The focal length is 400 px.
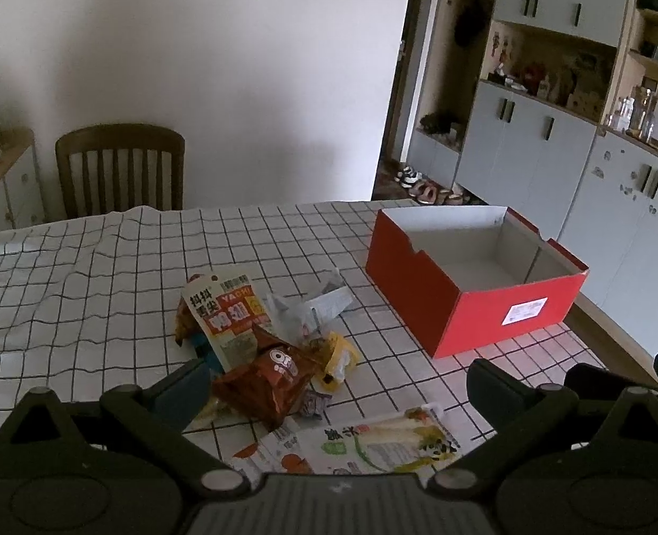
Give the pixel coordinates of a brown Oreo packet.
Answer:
(267, 381)

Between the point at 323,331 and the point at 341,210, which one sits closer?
the point at 323,331

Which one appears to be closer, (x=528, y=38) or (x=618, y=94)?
(x=618, y=94)

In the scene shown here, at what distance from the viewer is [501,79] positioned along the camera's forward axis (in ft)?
7.639

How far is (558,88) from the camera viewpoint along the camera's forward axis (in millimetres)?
2115

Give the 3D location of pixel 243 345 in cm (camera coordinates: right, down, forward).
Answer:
(-8.9, 8.1, 40.5)

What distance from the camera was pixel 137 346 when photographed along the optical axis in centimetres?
42.8

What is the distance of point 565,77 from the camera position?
2049 mm

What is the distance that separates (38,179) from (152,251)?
848mm

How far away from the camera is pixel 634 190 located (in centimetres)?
154.0

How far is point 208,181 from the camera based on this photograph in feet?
4.383

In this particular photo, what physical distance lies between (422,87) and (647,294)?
2319 millimetres

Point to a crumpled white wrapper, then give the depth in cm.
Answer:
(315, 309), 48.7 cm

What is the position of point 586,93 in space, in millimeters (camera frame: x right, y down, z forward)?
(1524, -1037, 1840)

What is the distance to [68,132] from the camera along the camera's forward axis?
102.7 cm

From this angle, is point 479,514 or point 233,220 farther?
point 233,220

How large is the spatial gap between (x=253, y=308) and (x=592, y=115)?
7.567 feet

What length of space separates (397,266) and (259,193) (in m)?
1.008

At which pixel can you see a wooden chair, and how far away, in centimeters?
(121, 171), 115.1 centimeters

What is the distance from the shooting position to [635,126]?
162.7cm

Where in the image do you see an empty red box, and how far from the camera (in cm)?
[472, 312], 44.7 cm

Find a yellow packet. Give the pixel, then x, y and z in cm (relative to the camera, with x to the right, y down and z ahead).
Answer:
(339,357), at (1.1, 9.7, 42.1)
